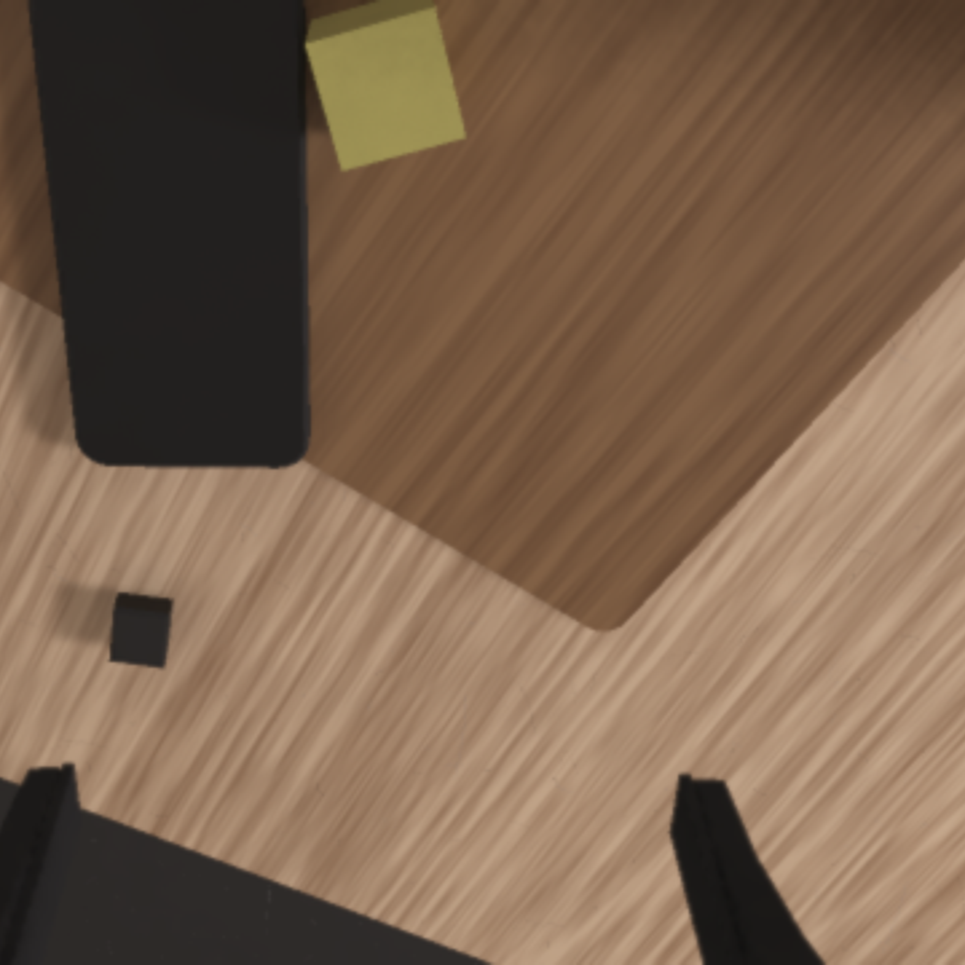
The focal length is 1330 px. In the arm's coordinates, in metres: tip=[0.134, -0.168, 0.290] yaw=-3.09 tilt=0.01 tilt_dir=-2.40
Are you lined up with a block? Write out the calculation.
Block: at (384, 81)
Spot straight below the gripper: (377, 111)
Error right in the picture ≈ 0.002 m
Error up in the picture ≈ 0.008 m
Picture right, in the arm's axes = (cos(yaw), sin(yaw)) = (cos(-3.09), sin(-3.09)) = (-0.999, -0.052)
Picture up, in the arm's axes = (-sin(yaw), cos(yaw)) = (0.052, -0.999)
Move = error right · picture right + error up · picture up = 0.002 · (-0.999, -0.052) + 0.008 · (0.052, -0.999) = (-0.002, -0.008) m
New position = tip + move = (0.134, -0.168) + (-0.002, -0.008) = (0.132, -0.176) m
Distance to move = √((-0.002)² + (-0.008)²) = 0.008 m
Lined up (within 0.02 m)? 0.008 < 0.02, so yes
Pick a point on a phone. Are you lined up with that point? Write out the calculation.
Phone: at (180, 226)
Spot straight below the gripper: (377, 111)
Error right in the picture ≈ -0.057 m
Error up in the picture ≈ -0.040 m
Picture right, in the arm's axes = (cos(yaw), sin(yaw)) = (cos(-3.09), sin(-3.09)) = (-0.999, -0.052)
Picture up, in the arm's axes = (-sin(yaw), cos(yaw)) = (0.052, -0.999)
Move = error right · picture right + error up · picture up = -0.057 · (-0.999, -0.052) + (-0.040) · (0.052, -0.999) = (0.055, 0.043) m
New position = tip + move = (0.134, -0.168) + (0.055, 0.043) = (0.189, -0.125) m
Distance to move = √(0.055² + 0.043²) = 0.070 m
Lined up (within 0.02 m)? 0.070 ≥ 0.02, so no
